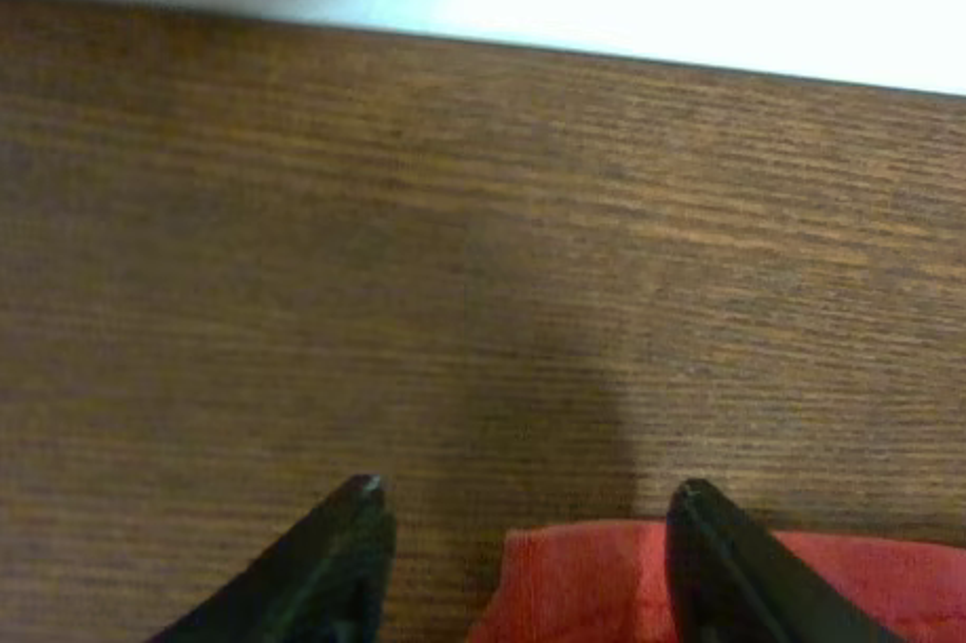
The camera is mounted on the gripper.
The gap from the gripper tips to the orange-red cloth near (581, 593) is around 1.8 centimeters.
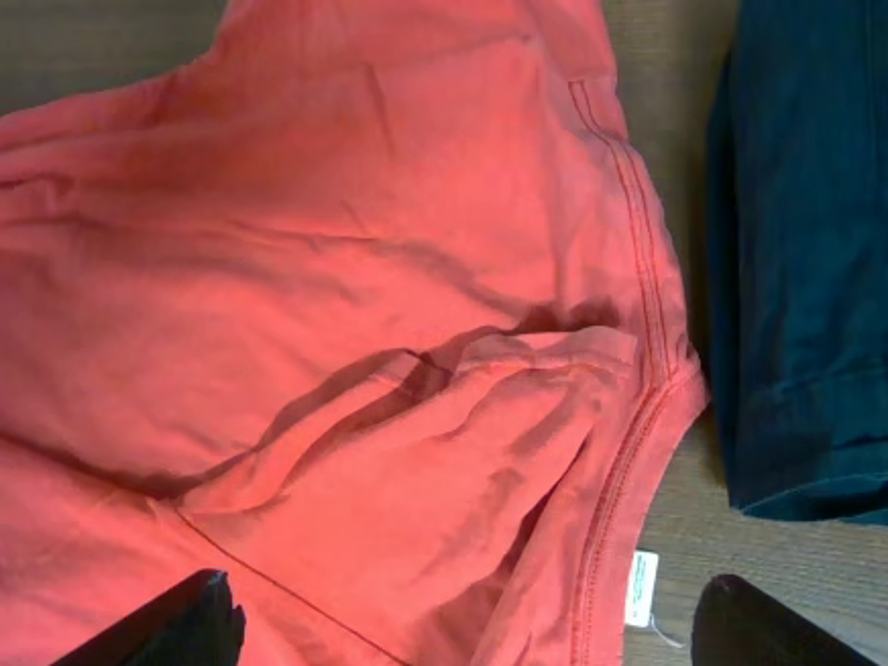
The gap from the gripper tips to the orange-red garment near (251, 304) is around 27.7 centimeters.
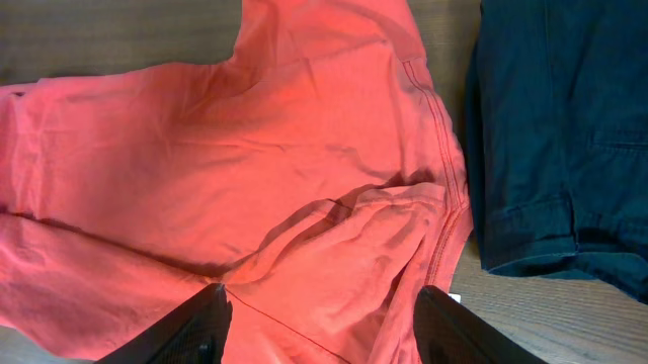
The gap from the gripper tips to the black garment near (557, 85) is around 25.8 centimeters.
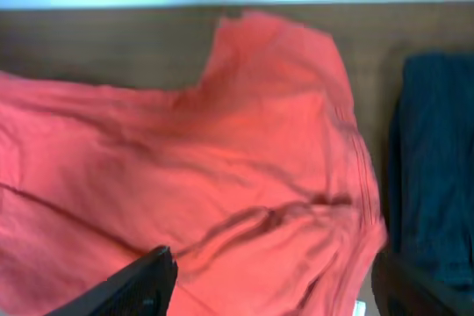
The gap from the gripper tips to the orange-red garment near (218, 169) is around 28.0 centimeters.
